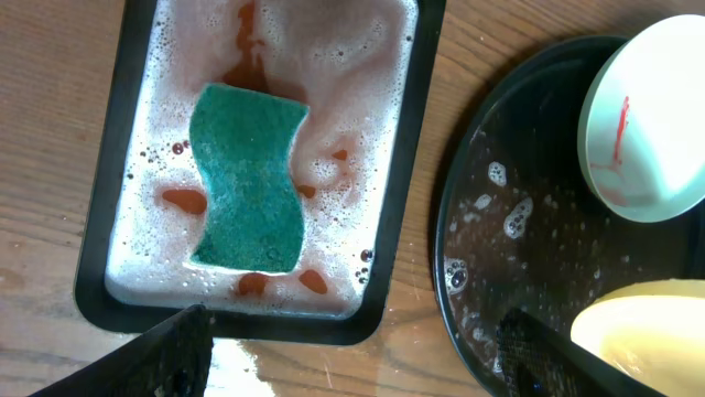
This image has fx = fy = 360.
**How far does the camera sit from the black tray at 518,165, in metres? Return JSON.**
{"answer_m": 0.31}

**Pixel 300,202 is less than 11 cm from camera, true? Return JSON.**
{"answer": false}

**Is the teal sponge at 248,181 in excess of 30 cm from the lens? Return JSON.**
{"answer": false}

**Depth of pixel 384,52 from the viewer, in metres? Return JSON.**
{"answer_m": 0.27}

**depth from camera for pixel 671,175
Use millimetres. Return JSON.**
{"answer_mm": 364}

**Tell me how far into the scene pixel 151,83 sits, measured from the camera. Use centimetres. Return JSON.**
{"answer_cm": 22}

